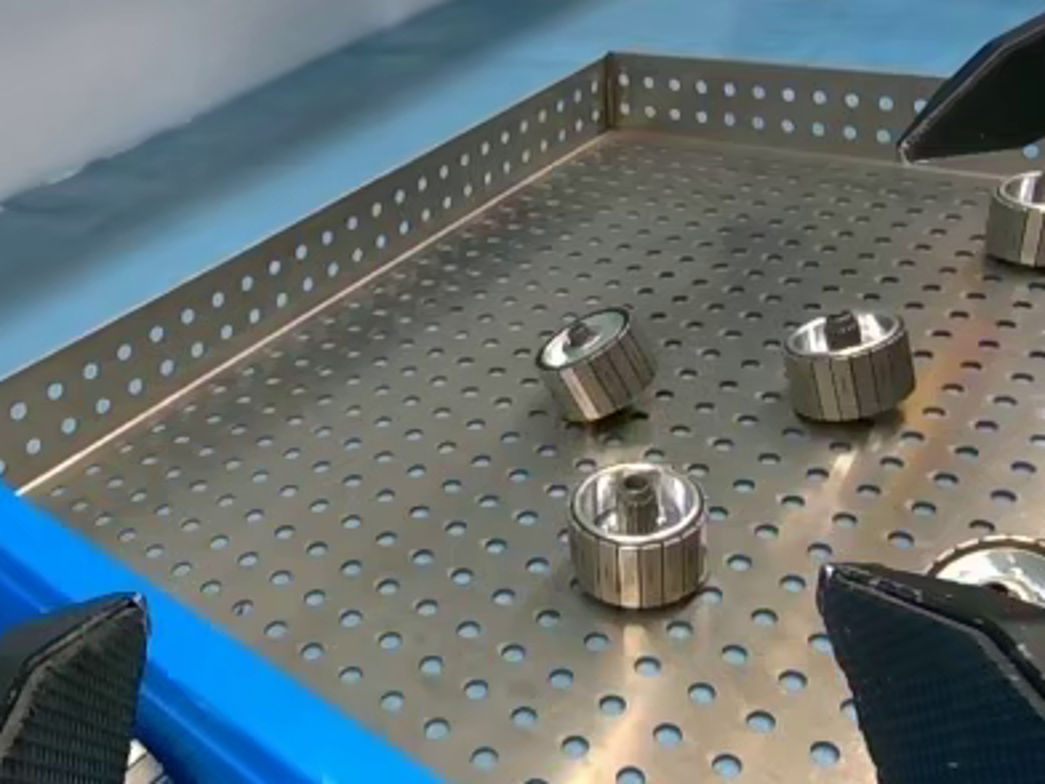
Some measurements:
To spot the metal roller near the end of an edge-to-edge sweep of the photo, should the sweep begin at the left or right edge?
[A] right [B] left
B
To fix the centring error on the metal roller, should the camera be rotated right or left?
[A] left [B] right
B
